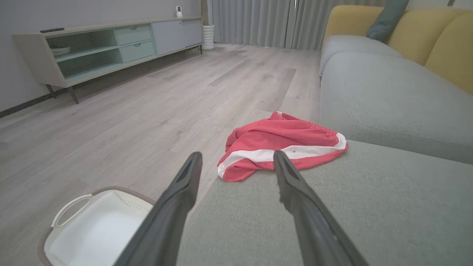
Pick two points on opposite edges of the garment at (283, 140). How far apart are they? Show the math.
Actual span ~ 22.9 cm
Endpoints: (225, 152), (336, 131)
Apparent span = sqrt((336 - 225)**2 + (152 - 131)**2) = 113 px
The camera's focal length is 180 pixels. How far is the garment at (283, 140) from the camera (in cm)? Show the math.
Depth = focal length * actual span / apparent span = 180 * 22.9 / 113 = 36.5 cm
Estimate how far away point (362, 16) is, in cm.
199.7
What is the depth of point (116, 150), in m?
0.93
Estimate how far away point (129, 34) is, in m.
1.65
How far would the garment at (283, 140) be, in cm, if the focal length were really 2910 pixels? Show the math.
Depth = focal length * actual span / apparent span = 2910 * 22.9 / 113 = 589.7 cm
